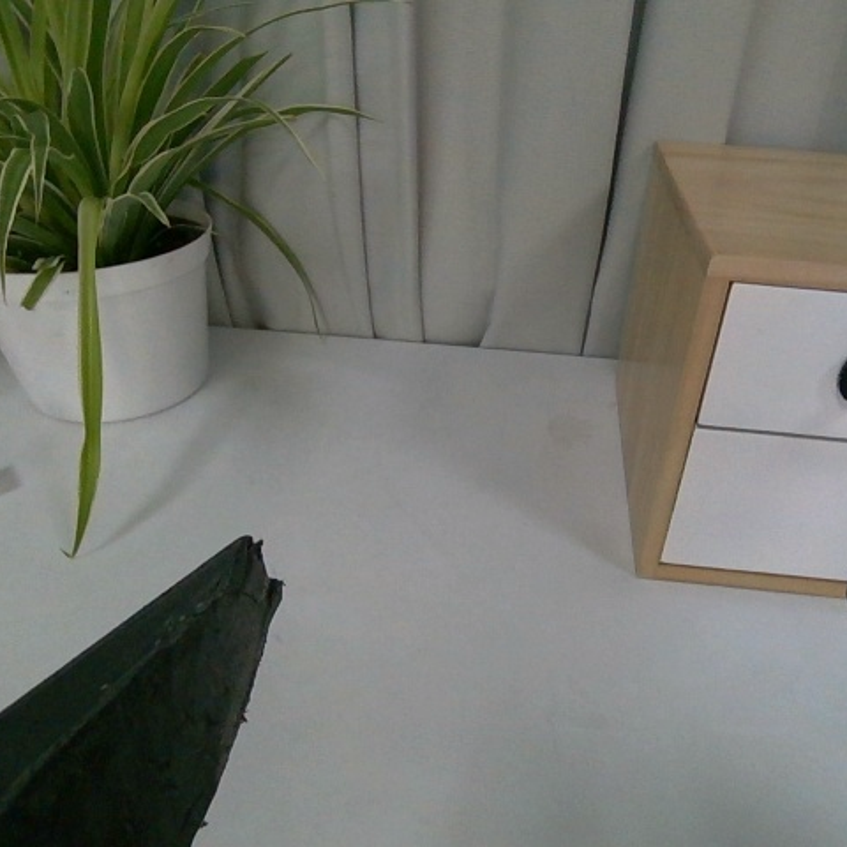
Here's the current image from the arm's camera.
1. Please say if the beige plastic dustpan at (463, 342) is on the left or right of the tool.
This image doesn't seem to have a beige plastic dustpan in it.
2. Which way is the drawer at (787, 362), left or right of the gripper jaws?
right
